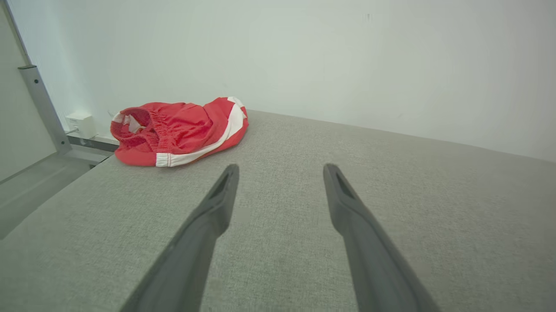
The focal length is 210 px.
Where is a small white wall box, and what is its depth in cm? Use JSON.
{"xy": [80, 119], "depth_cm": 79.5}
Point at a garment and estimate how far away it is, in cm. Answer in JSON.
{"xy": [168, 134], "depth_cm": 30.7}
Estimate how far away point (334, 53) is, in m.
0.58
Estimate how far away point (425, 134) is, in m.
0.64
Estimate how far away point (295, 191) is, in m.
0.27
